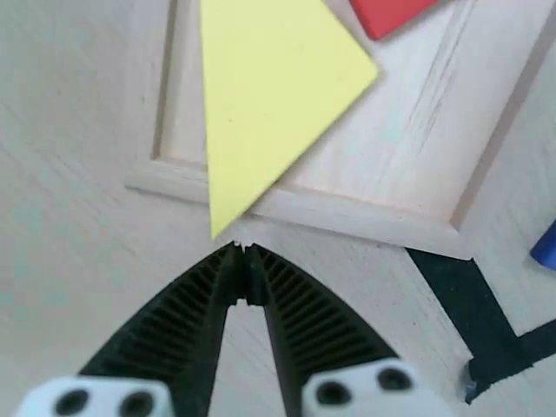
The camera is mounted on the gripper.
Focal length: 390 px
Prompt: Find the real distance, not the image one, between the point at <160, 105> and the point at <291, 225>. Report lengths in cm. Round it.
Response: 6 cm

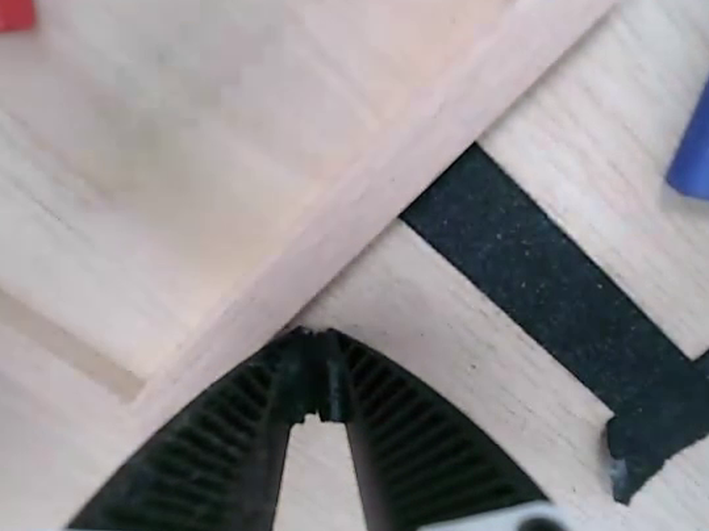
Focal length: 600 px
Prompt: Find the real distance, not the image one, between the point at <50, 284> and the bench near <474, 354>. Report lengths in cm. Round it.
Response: 8 cm

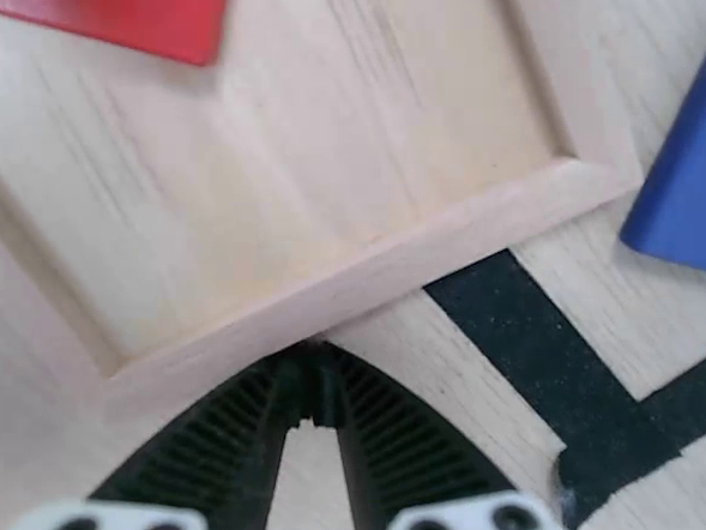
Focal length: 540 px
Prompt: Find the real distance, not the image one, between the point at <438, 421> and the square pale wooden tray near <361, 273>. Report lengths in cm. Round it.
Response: 3 cm

